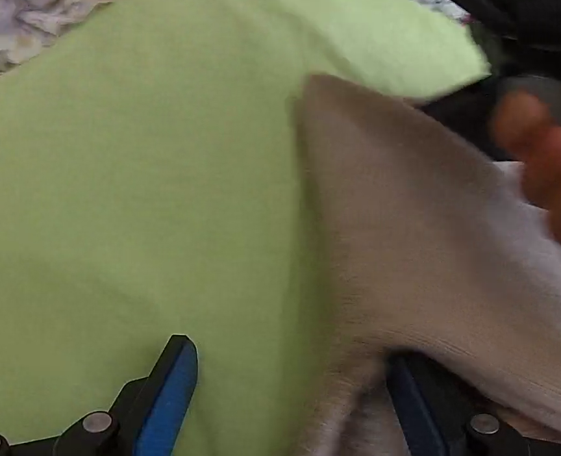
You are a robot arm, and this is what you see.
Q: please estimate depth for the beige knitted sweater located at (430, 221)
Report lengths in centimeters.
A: Approx. 14.4 cm
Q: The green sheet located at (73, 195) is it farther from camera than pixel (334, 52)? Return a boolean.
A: False
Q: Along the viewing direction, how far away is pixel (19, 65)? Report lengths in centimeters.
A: Approx. 20.6 cm
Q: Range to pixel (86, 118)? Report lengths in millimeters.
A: Approx. 186 mm
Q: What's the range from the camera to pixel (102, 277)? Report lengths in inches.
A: Approx. 5.2 in
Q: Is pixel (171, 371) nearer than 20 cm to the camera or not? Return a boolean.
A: True
